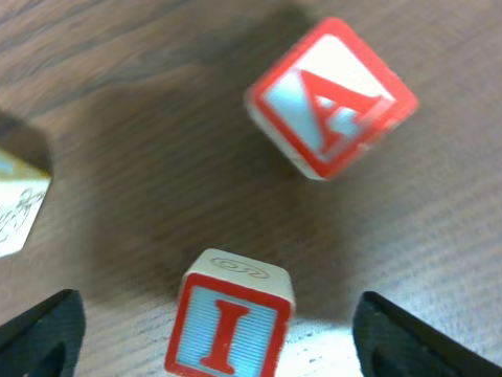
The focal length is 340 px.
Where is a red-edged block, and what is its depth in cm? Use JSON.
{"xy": [331, 100], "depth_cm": 8.3}
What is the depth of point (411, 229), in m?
0.110
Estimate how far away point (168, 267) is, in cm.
12.2
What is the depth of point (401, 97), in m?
0.081
